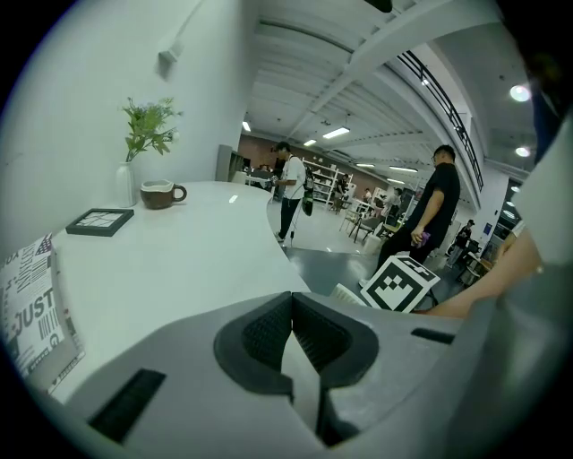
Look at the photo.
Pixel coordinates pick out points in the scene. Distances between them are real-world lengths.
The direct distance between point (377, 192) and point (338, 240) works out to 303 centimeters.
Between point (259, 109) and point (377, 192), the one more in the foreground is point (259, 109).
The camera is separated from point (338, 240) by 289 centimeters.
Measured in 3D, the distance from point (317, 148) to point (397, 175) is 324 centimeters.
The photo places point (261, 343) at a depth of 6 centimeters.
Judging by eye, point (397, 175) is 416 centimeters from the camera.
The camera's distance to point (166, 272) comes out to 15 centimeters.
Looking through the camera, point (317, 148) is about 463 centimeters away.
